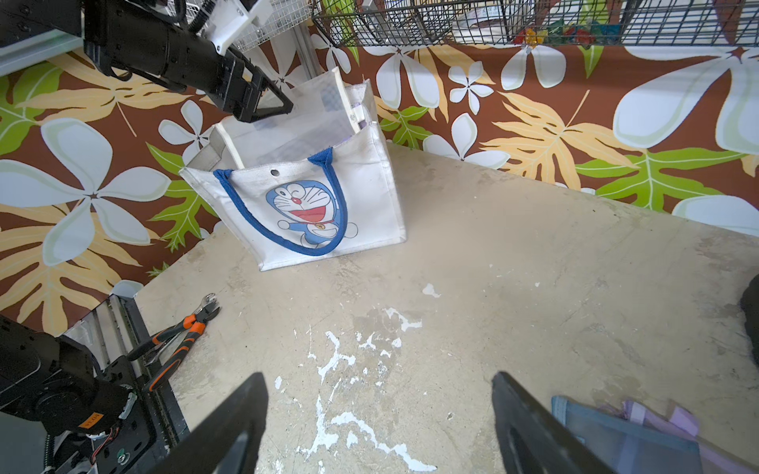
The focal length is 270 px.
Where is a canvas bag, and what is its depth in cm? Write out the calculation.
Location: (301, 194)
Opposite edges: (198, 193), (387, 151)
Size in pixels = sqrt((387 - 198)^2 + (193 - 151)^2) = 194 px
Actual size: about 30.5 cm
Depth = focal length * actual size / size in pixels = 270 * 30.5 / 194 = 42.4 cm
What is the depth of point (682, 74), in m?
0.35
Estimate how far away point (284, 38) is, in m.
0.72
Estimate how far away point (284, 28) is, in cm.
55.6
